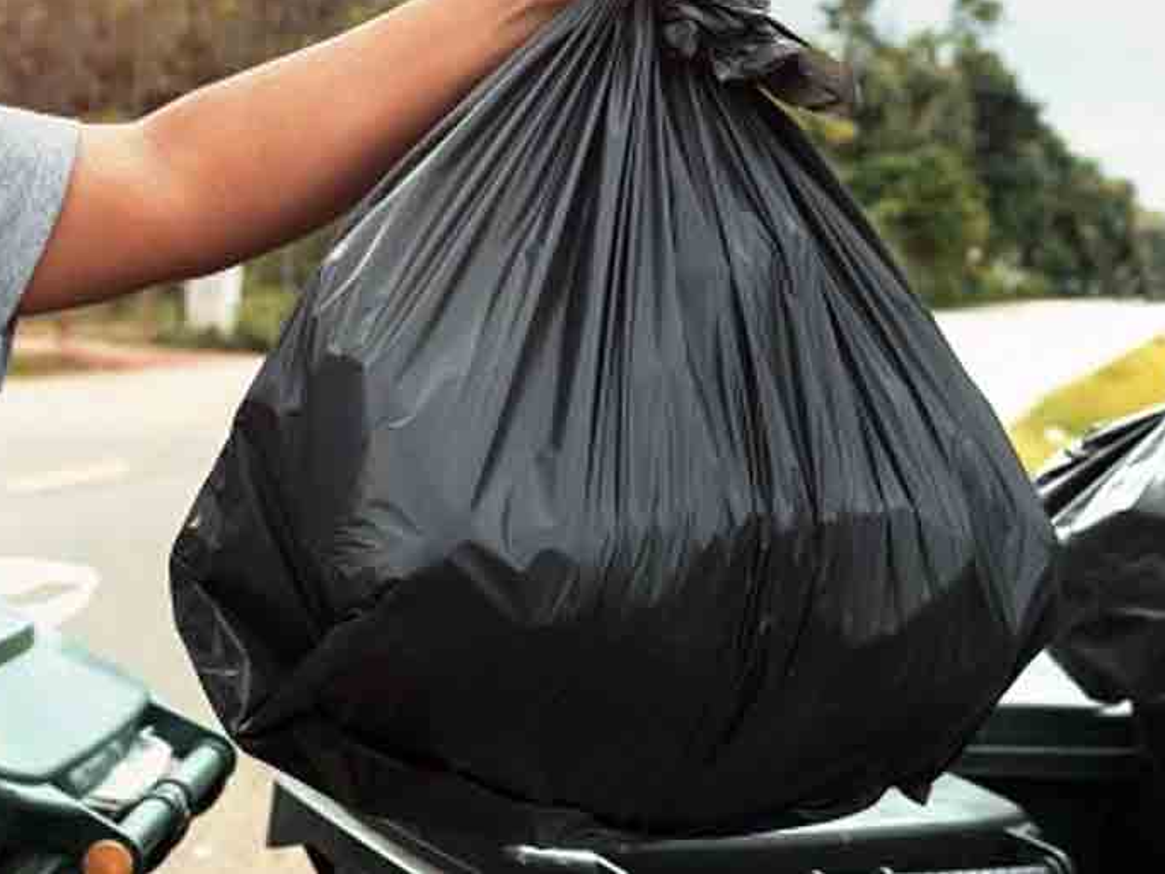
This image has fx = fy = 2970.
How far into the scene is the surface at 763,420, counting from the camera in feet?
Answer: 5.3
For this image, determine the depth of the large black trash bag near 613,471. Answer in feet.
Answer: 5.1
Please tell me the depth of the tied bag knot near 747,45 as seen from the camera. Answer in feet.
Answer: 5.6
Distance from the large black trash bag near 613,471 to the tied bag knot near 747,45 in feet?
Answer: 0.9
